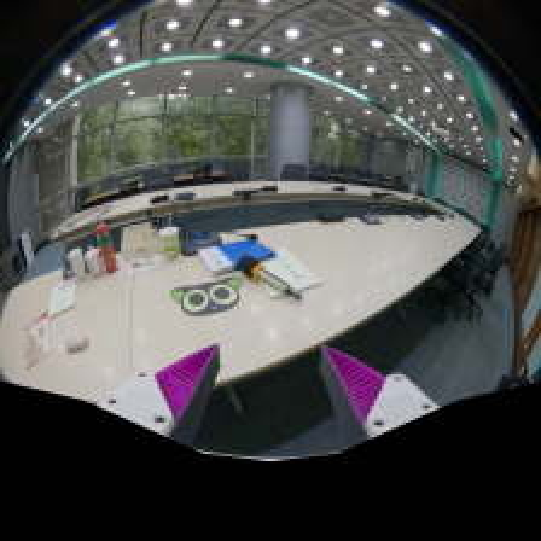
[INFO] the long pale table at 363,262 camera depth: 3.2ft
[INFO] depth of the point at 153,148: 13.2ft
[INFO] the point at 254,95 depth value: 13.9ft
